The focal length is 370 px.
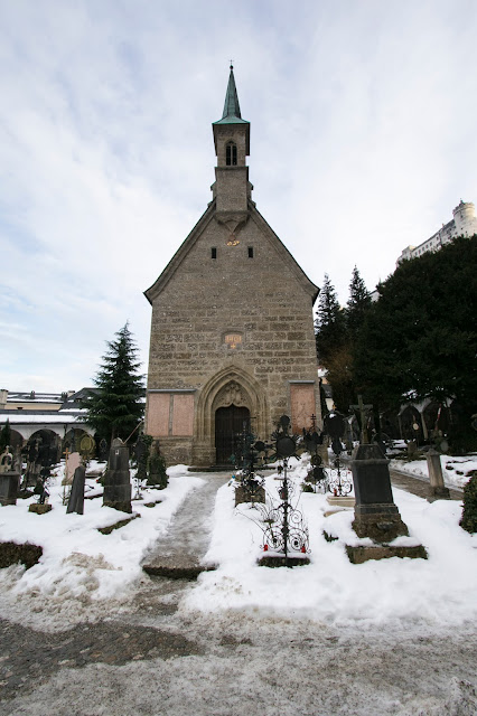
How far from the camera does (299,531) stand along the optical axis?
225 inches

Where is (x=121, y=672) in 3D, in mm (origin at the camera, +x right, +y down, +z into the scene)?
(-917, 2471, 2904)

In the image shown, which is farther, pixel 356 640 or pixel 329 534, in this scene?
pixel 329 534

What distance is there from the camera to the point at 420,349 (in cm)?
1634

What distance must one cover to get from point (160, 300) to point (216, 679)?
15.2m

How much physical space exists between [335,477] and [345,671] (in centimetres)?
849

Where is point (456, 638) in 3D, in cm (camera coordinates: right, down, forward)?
(194, 250, 330)

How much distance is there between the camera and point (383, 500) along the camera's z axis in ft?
17.0

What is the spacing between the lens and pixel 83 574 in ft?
15.1

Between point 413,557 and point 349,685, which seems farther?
point 413,557

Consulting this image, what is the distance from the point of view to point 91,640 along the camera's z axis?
135 inches

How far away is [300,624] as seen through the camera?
142 inches

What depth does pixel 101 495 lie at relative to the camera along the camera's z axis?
8.91 m

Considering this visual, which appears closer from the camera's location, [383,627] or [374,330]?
[383,627]

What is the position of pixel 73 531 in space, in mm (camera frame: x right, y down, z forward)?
(-2543, 2681, 5703)

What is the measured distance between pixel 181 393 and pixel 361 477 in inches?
432

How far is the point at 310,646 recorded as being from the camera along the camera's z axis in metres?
3.23

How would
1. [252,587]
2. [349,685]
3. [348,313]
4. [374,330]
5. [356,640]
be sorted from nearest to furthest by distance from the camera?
[349,685] < [356,640] < [252,587] < [374,330] < [348,313]

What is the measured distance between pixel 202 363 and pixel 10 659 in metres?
13.0

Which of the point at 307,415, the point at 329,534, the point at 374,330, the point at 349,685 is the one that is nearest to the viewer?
the point at 349,685

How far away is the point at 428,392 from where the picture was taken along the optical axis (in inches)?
674

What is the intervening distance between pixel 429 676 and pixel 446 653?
0.41 meters

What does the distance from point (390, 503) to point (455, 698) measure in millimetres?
2773
